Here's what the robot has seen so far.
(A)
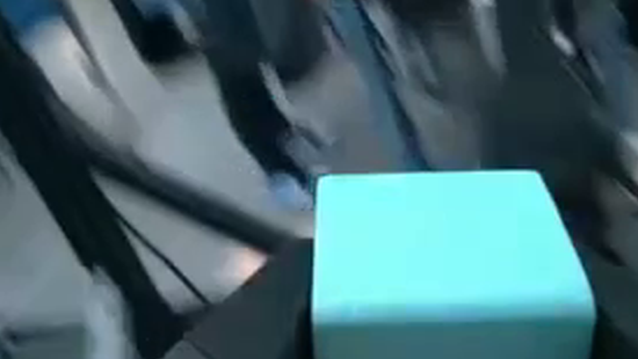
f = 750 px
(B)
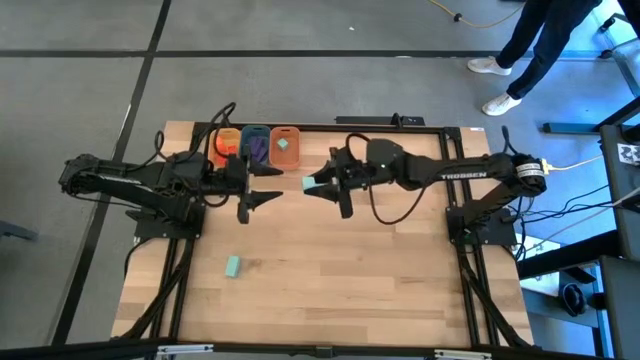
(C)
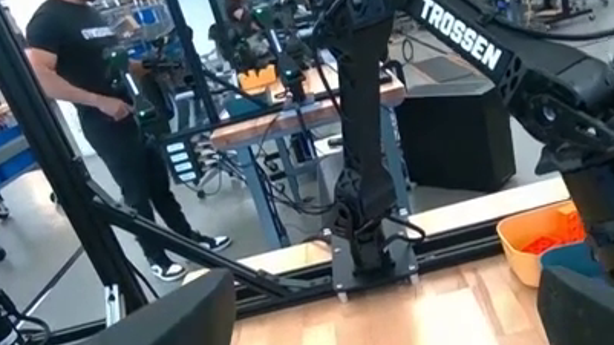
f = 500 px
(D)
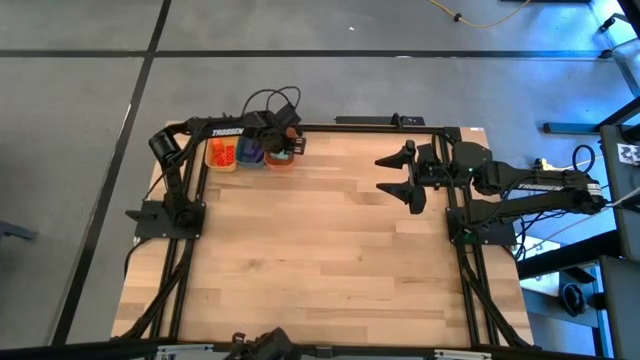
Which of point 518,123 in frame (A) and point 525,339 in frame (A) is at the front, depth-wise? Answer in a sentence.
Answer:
Point 525,339 in frame (A) is closer to the camera.
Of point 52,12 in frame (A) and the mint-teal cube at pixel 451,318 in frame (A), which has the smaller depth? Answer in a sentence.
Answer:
The mint-teal cube at pixel 451,318 in frame (A) is closer.
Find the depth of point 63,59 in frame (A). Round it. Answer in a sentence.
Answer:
The depth is 408 cm.
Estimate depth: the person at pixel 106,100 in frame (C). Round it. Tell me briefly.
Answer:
Around 227 cm.
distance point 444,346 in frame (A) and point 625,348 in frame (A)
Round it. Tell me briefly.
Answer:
Best guess: 2 cm.
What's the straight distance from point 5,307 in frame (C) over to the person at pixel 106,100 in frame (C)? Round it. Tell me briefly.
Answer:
About 164 cm, straight-line.
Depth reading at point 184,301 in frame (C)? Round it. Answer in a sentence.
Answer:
It's roughly 9 cm from the lens.
